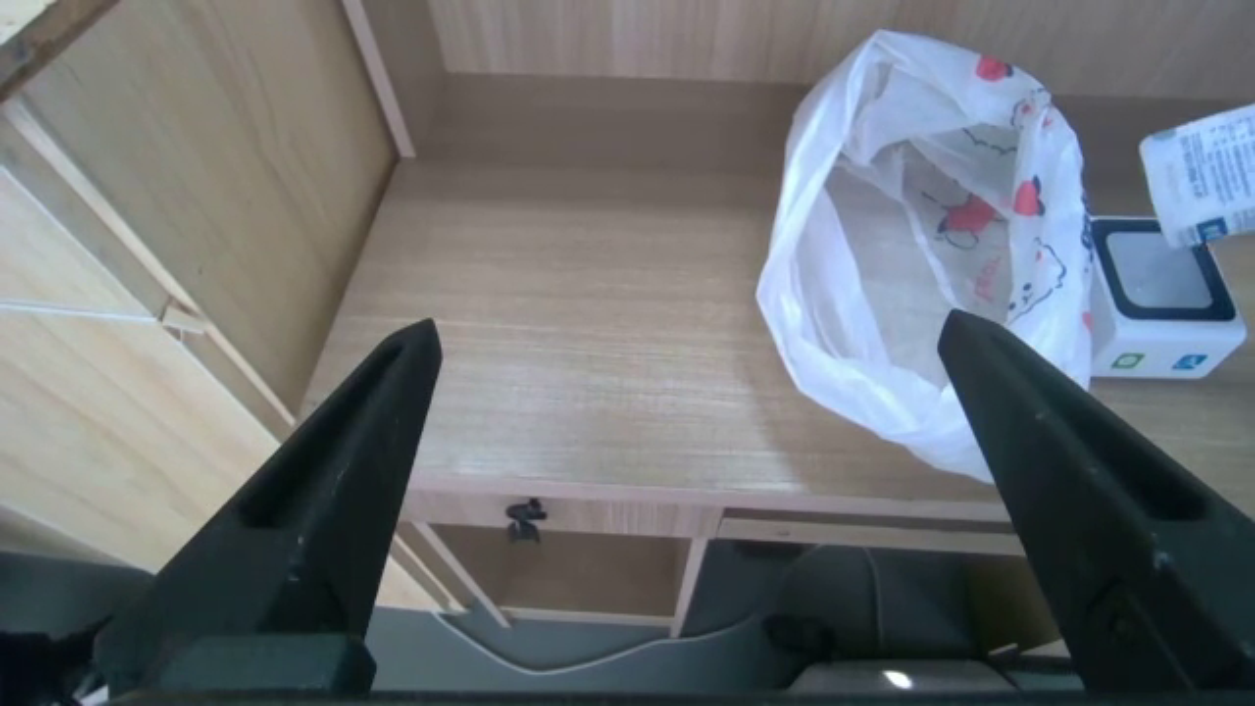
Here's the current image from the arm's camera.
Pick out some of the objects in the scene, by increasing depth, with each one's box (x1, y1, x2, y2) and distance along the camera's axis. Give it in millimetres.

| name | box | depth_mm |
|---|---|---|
| white box | [1092, 218, 1245, 378] | 457 |
| white plastic bag | [757, 31, 1092, 482] | 582 |

